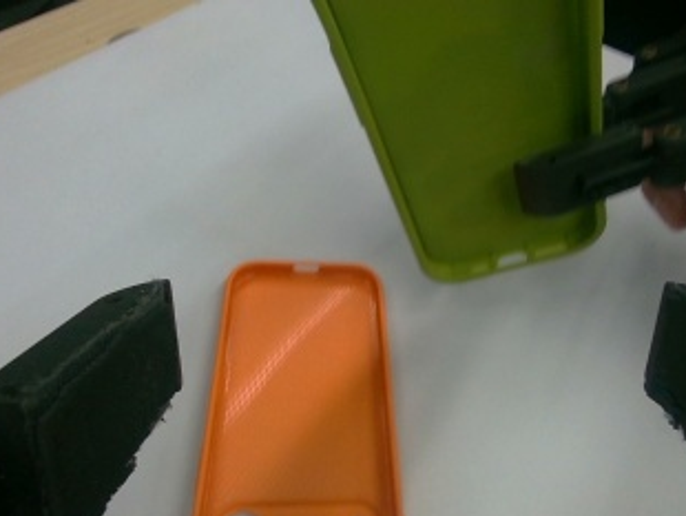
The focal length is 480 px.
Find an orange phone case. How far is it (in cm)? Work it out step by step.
Location: (302, 399)
Opposite edges: (211, 396), (390, 396)
Size in the image = 390 - 211 = 179 px
Actual size ≈ 7.6 cm
Distance = focal length * actual size / size in the image = 480 * 7.6 / 179 = 20.4 cm
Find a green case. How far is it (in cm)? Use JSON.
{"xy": [476, 122], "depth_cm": 16.2}
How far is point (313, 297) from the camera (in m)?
0.237
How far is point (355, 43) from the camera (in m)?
0.143
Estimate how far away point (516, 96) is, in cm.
15.6
